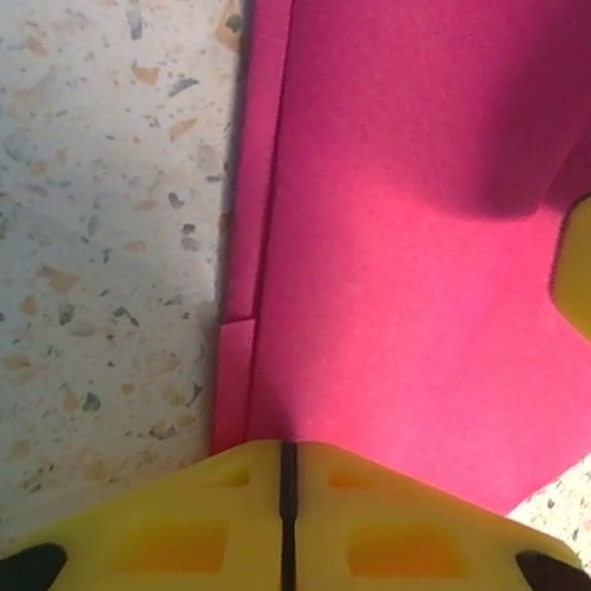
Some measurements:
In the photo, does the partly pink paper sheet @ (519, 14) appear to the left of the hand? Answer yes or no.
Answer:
no
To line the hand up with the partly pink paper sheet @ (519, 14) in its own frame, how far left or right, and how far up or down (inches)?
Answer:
Move the gripper 1.2in to the right and 2.2in up.
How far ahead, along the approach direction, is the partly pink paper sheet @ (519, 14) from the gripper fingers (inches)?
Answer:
About 1.2in along the axis.
